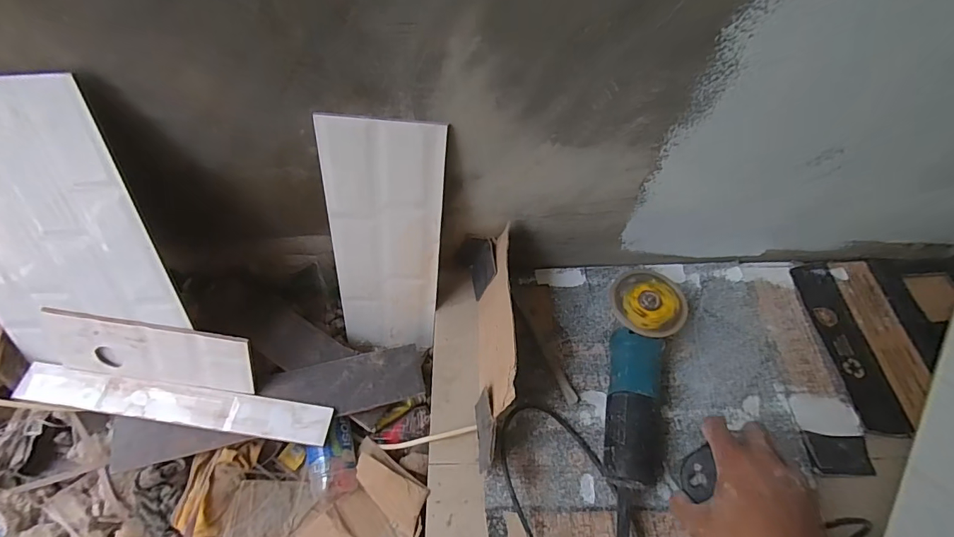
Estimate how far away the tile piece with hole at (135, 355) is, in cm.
57.2
